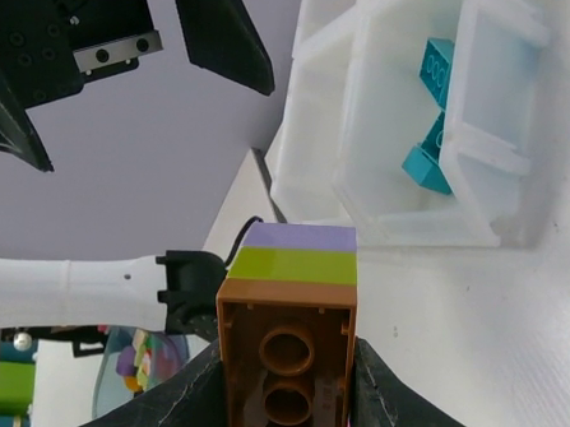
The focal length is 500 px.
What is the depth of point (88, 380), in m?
1.71
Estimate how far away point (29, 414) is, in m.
2.38
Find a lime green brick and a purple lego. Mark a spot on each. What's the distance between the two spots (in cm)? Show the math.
Lime green brick: pixel (255, 264), depth ≈ 13.1 cm
Purple lego: pixel (264, 235), depth ≈ 14.7 cm
Difference across the image ≈ 0.9 cm
Depth difference = 14.7 − 13.1 = 1.6 cm
Distance = √(difference across the image² + depth difference²) = √(0.9² + 1.6²) = 1.8 cm
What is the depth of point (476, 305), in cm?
35.4
